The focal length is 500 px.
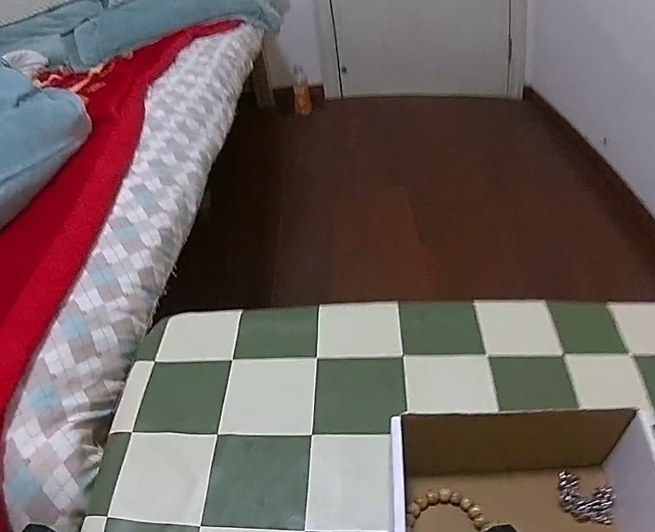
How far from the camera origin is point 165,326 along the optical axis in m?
0.472

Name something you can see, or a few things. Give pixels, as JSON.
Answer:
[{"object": "chain", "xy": [586, 502]}]

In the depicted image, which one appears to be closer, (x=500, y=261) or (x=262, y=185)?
(x=500, y=261)

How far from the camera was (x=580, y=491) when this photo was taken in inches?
12.12

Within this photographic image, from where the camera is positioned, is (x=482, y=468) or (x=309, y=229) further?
(x=309, y=229)

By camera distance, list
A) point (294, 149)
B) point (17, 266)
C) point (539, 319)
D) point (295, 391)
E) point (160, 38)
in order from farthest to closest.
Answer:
point (294, 149) > point (160, 38) > point (17, 266) > point (539, 319) > point (295, 391)

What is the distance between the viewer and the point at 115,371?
46.6cm

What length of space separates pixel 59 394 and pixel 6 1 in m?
2.233

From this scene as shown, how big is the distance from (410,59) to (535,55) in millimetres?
569

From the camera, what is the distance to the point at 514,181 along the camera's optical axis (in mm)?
1554

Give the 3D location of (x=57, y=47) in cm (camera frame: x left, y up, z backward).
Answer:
(99.8, 92.5, -164.7)

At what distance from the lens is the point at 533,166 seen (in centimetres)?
164.7

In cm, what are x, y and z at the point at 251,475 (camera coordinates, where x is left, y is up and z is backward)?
(5.4, -15.1, -33.9)

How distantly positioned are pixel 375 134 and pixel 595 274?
98.8 centimetres

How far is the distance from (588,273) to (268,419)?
1098mm

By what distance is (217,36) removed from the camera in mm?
1453

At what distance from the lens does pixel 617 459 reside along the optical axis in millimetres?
302

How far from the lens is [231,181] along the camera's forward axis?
1.640 metres
